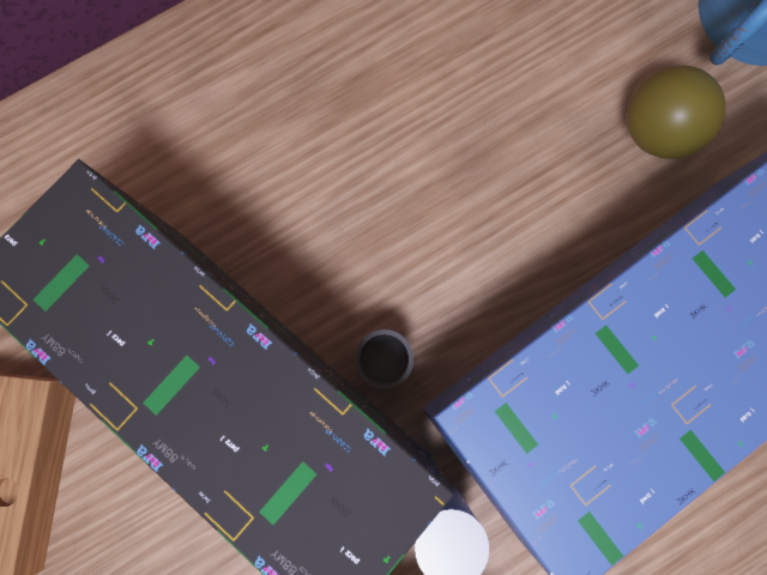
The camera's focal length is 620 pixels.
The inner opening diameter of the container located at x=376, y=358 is 3 cm.
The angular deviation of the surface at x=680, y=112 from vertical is 60°.
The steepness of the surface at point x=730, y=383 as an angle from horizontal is 0°.
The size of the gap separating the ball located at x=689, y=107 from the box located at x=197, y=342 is 23 cm.
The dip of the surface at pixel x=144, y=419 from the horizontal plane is 0°.
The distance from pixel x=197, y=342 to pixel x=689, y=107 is 31 cm.
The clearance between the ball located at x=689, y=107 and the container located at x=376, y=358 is 20 cm.
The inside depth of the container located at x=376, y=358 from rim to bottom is 4 cm.
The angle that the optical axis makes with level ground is 81°.
